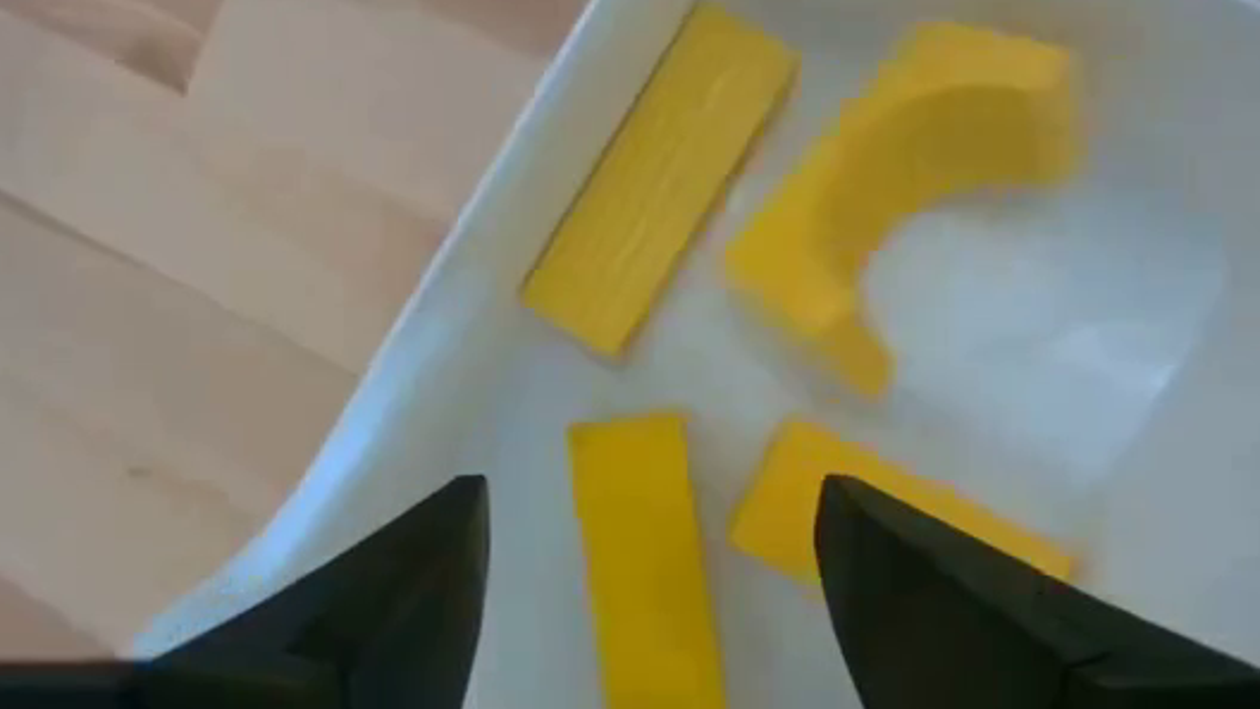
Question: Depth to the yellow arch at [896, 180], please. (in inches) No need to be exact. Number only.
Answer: 6

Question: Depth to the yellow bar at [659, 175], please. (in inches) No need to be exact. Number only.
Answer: 7

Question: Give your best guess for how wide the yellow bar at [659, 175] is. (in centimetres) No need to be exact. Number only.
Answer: 3

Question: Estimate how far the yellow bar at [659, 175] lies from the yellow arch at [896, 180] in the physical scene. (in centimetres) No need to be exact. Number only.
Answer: 5

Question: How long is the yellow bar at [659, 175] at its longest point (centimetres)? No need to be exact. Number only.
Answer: 8

